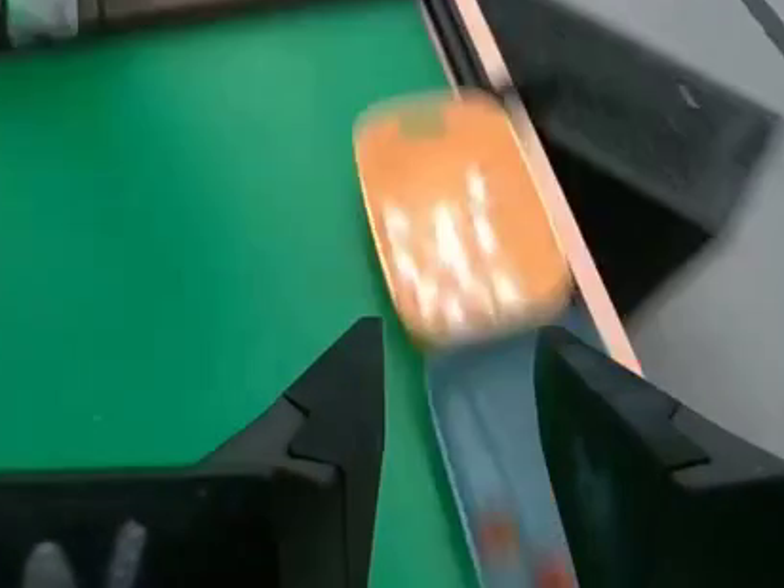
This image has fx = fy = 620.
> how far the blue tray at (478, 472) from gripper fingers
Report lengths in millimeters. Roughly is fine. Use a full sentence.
The blue tray at (478, 472) sits 268 millimeters from the gripper's fingertips.
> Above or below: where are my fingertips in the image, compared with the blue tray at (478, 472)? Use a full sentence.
In the image, the fingertips are above the blue tray at (478, 472).
